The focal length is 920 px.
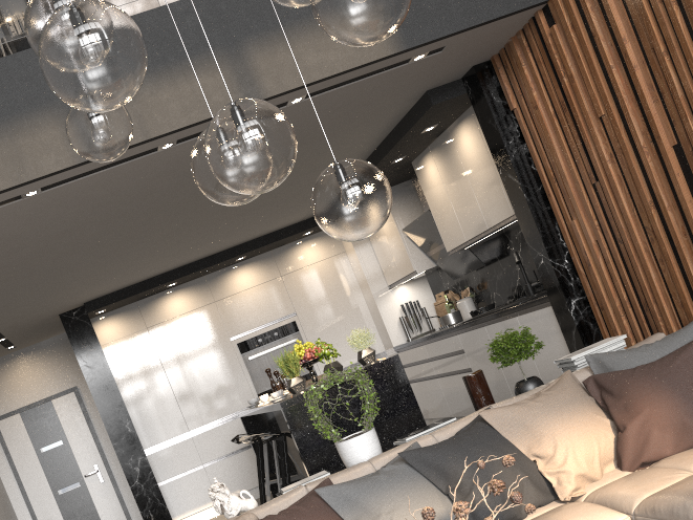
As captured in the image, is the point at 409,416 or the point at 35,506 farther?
the point at 35,506

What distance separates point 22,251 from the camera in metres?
5.67

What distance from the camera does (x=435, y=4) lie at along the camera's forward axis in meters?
5.12

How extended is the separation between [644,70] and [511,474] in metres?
2.14

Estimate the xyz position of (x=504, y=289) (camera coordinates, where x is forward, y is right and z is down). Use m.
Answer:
(8.02, 1.35, 0.27)

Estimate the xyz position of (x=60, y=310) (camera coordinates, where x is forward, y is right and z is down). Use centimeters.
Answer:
(840, -266, 46)

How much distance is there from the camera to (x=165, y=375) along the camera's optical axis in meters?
9.03

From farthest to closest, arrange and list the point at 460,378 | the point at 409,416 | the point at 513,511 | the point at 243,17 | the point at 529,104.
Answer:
the point at 460,378 > the point at 409,416 > the point at 529,104 > the point at 243,17 > the point at 513,511

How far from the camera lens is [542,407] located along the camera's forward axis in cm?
409

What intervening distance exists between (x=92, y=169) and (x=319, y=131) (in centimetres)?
171

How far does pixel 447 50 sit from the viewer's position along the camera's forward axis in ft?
17.7

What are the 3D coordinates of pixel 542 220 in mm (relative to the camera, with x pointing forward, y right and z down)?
(5920, 1213, -229)

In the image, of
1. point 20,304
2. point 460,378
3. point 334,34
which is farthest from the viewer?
point 460,378

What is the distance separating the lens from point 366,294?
9577mm

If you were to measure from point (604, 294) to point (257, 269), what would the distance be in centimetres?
453

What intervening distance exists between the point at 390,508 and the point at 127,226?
10.7 feet

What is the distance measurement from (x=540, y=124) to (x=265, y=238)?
12.8 feet

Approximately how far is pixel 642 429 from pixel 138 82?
9.14ft

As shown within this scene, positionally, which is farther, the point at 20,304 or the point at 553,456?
the point at 20,304

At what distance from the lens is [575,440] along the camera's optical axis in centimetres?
397

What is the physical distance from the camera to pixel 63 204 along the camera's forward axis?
5.08 metres

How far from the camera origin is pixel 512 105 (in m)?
5.93
